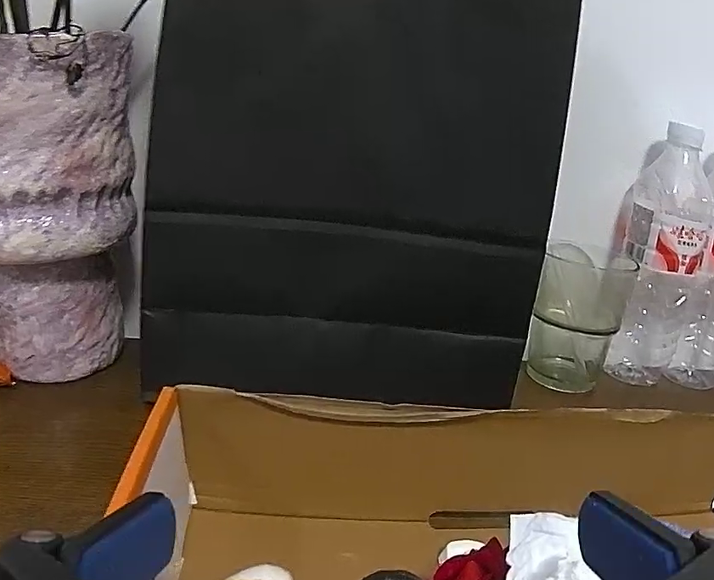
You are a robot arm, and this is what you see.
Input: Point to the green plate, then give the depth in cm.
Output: Not in this picture.
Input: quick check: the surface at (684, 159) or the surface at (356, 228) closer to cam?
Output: The surface at (356, 228).
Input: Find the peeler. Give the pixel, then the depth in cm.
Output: Not found.
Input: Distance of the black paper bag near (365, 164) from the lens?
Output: 37.8 centimetres.
